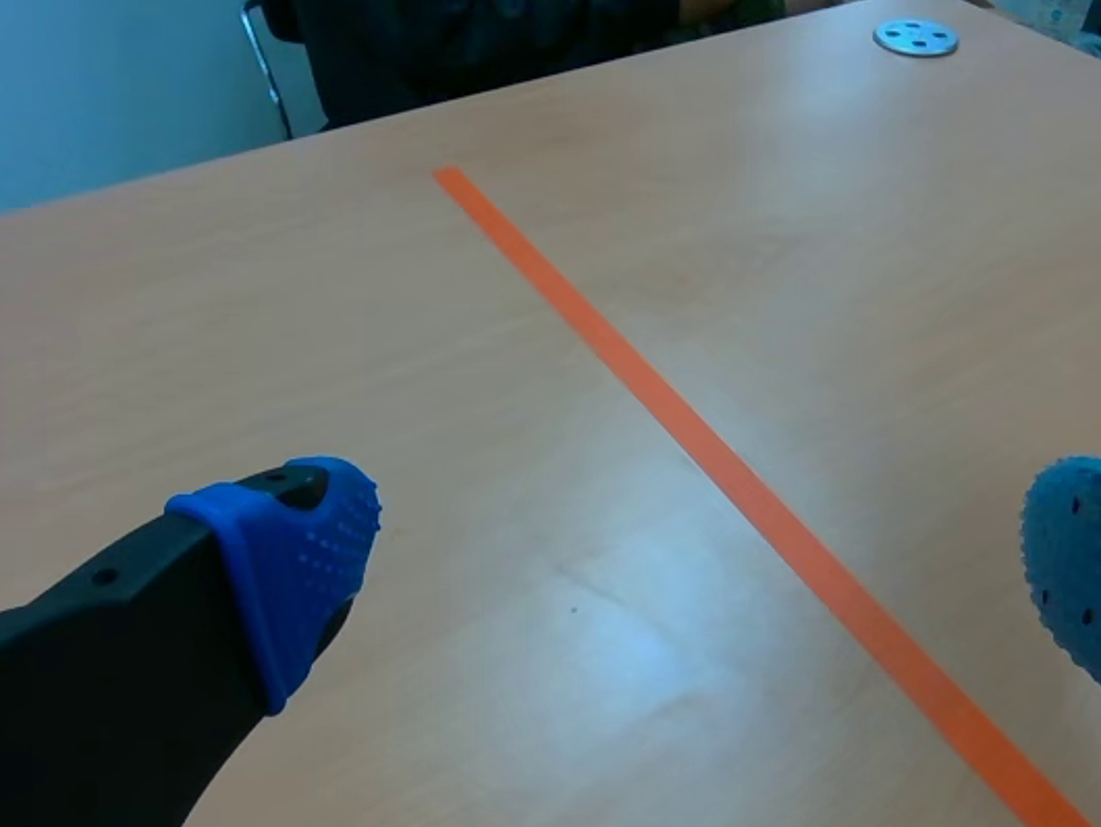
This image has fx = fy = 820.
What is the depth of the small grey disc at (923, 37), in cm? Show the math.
Real size ≈ 6.9 cm
Edges: (875, 33), (958, 41)
Size in pixels = √((958 - 875)² + (41 - 33)²) = 83 px
Distance from the camera = focal length · real size / size in pixels = 820 · 6.9 / 83 = 68.2 cm
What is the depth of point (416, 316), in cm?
44.7
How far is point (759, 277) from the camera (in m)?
0.476
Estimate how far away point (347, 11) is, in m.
0.770
